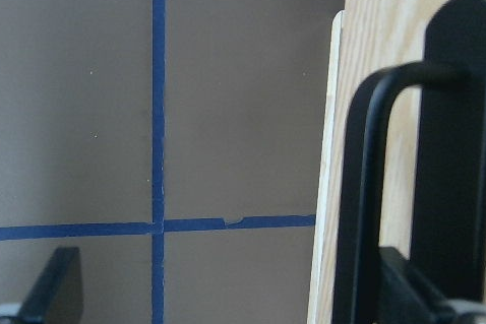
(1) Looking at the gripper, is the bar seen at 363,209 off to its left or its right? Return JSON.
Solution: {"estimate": "right"}
